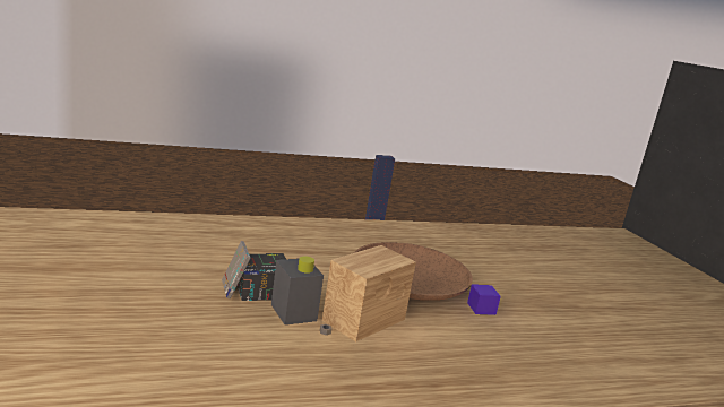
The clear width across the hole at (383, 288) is 0.037 metres.
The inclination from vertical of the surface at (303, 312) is 0 deg.
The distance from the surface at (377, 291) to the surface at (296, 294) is 0.117 metres.
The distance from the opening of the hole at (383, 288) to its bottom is 0.005 metres.
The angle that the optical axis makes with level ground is 18 deg.
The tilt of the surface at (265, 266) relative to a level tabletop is 0 deg.
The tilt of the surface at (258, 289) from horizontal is 90 deg.
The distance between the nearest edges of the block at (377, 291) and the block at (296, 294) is 0.008 metres.
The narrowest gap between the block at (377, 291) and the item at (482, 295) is 0.133 metres.
